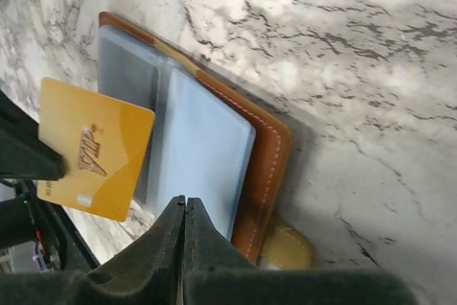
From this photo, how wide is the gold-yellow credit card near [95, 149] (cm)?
5.3 centimeters
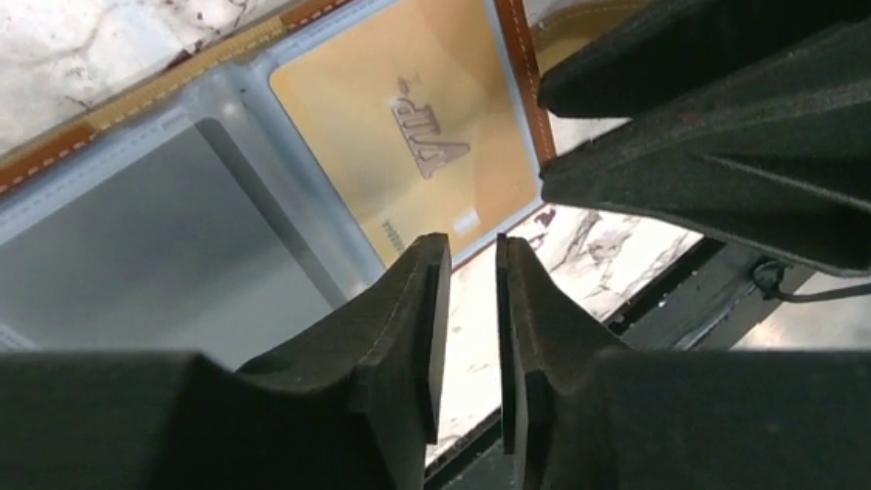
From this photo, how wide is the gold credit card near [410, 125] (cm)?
5.6 centimeters
